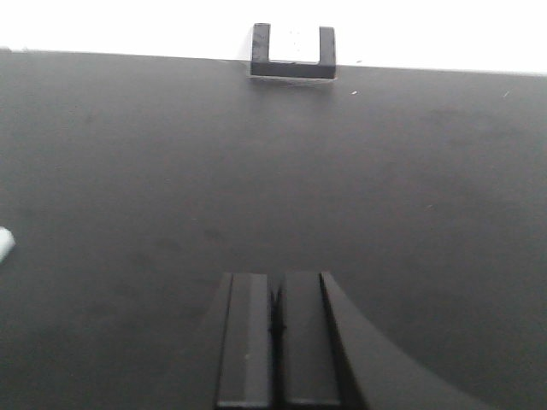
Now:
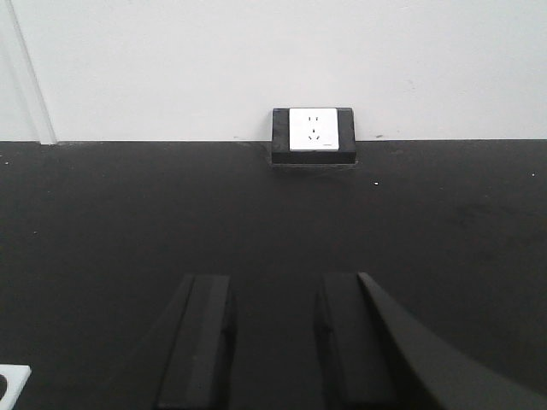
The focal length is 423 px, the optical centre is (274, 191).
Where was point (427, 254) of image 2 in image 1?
[402, 140]
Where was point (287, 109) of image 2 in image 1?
[268, 24]
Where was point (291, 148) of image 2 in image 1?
[271, 59]
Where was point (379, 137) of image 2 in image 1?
[358, 62]
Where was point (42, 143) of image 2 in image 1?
[12, 50]
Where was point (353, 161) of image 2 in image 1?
[332, 77]
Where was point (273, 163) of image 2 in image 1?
[252, 75]
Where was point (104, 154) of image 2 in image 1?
[76, 59]
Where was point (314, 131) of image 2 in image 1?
[294, 43]
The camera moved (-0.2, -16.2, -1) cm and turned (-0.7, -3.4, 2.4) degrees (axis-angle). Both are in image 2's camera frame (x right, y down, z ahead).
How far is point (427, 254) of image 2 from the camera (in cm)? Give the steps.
Match in image 1: (402, 140)
Lens distortion: small
Corrected for the turn = (402, 140) rotated by (0.7, 3.4, -2.4) degrees = (428, 128)
Disparity in y = 128 − 254 = -126 px
Pixels from centre = 128 − 191 = -63 px
Depth = (focal length × move down − pixels from centre × move ahead) / disparity = (423 × (-16.2) − (-63) × (-1)) / (-126) = (-6852.6 − 63) / (-126) = -6915.6 / (-126) = 54.9 cm
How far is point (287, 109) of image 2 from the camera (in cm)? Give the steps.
Match in image 1: (268, 24)
Lens distortion: small
Corrected for the turn = (268, 24) rotated by (0.7, 3.4, -2.4) degrees = (286, 18)
Disparity in y = 18 − 109 = -91 px
Pixels from centre = 18 − 191 = -173 px
Depth = (focal length × move down − pixels from centre × move ahead) / disparity = (423 × (-16.2) − (-173) × (-1)) / (-91) = (-6852.6 − 173) / (-91) = -7025.6 / (-91) = 77.2 cm
